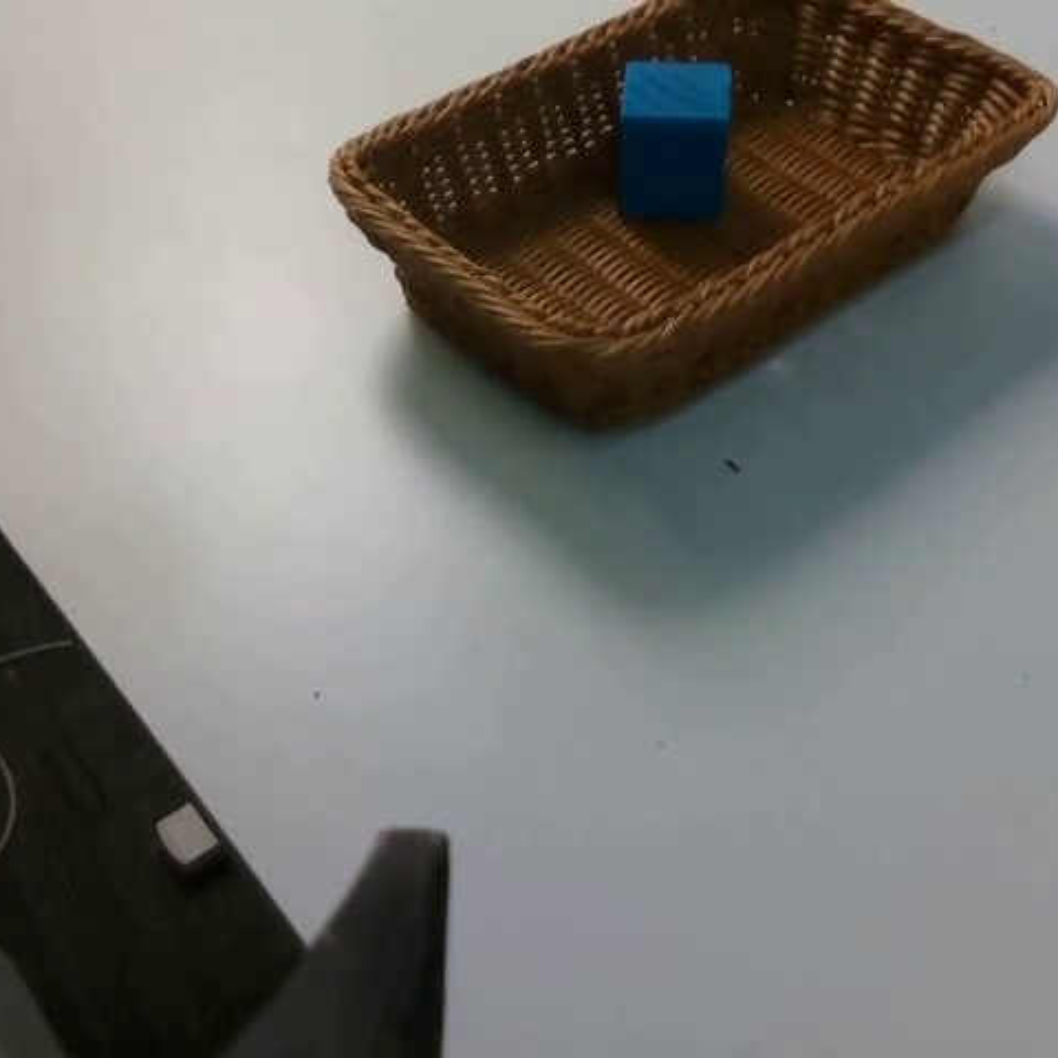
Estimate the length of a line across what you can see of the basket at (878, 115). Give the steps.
Physical size ~ 29.1 cm
Endpoints: (421, 314), (997, 53)
Apparent size = sqrt((997 - 421)**2 + (314 - 53)**2) = 632 px
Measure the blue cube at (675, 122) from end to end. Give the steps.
Physical size ~ 6.9 cm
Endpoints: (672, 216), (678, 62)
Apparent size = sqrt((678 - 672)**2 + (216 - 62)**2) = 154 px
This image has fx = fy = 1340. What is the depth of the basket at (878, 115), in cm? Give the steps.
Distance from the camera = focal length * physical size / apparent size = 1340 * 29.1 / 632 = 61.7 cm
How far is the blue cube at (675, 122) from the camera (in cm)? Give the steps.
Distance from the camera = focal length * physical size / apparent size = 1340 * 6.9 / 154 = 60.0 cm
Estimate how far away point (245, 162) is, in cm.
70.4
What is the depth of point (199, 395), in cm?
58.5
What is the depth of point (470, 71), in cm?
75.8
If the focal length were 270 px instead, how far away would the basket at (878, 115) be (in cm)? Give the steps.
Distance from the camera = focal length * physical size / apparent size = 270 * 29.1 / 632 = 12.4 cm
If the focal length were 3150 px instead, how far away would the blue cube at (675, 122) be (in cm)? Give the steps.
Distance from the camera = focal length * physical size / apparent size = 3150 * 6.9 / 154 = 141.1 cm
